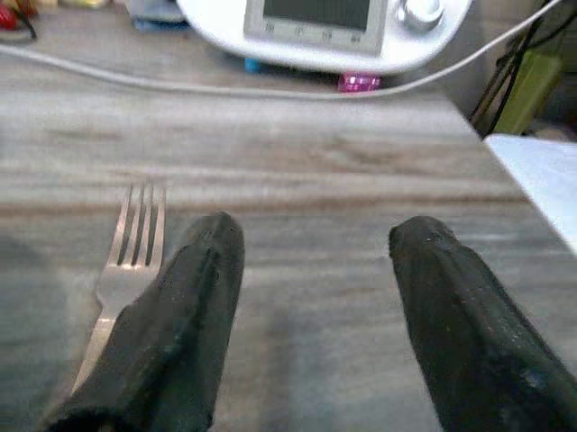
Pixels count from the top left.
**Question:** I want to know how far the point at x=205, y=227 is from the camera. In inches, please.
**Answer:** approximately 3.6 inches

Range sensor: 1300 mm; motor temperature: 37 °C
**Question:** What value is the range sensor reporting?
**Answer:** The range sensor is reporting 1300 mm.

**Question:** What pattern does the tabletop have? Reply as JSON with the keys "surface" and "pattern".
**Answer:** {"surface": "tabletop", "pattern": "streaky bands of grey and brown, like wood grain or stone"}

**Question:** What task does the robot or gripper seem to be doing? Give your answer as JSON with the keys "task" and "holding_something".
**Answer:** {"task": "possibly getting ready to pick up the fork", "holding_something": false}

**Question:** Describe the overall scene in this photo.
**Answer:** Two dark gripper fingers reach in from the bottom over a greyish-brown streaked surface, with a metal fork lying at the left. At the top is a white device with a screen and a round knob, and a pale cable runs across in front of it. Some dark cables and a green object are in the background at the upper right.

